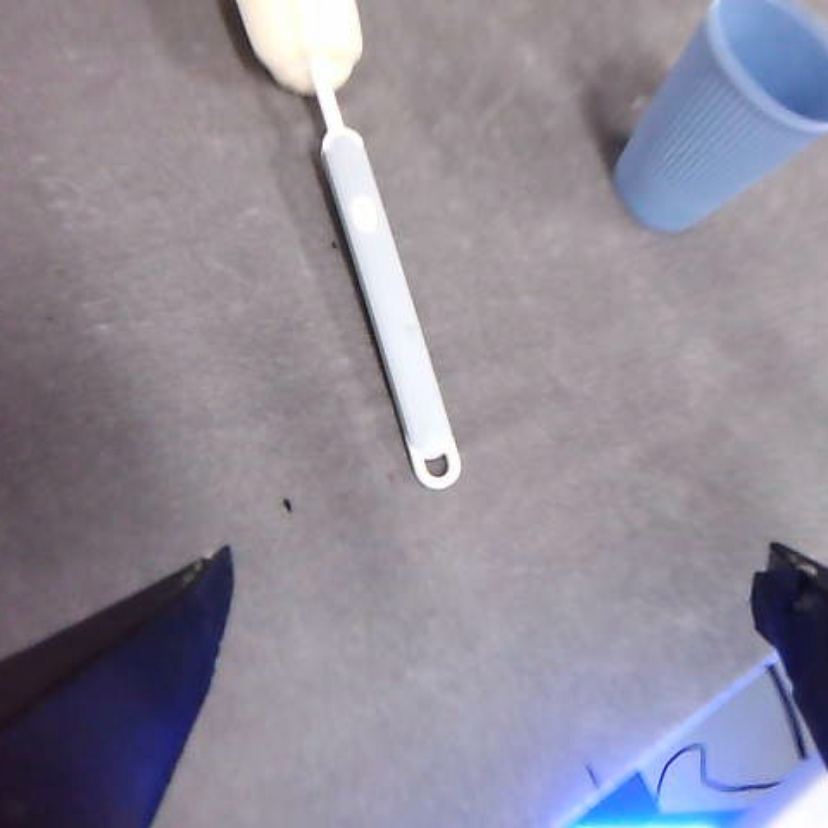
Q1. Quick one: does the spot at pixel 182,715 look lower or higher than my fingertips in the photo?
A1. In the photo, the spot at pixel 182,715 appears lower than the fingertips.

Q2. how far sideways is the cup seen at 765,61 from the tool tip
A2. I'd say 13 centimetres right.

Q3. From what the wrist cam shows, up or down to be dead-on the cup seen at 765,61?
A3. Go up to aim at the cup seen at 765,61.

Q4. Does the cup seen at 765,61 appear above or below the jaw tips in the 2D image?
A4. The cup seen at 765,61 appears above the jaw tips in the 2D image.

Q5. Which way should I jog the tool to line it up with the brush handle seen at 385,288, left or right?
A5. Left, no doubt.

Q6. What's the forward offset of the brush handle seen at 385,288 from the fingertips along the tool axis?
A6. 22 centimetres ahead.

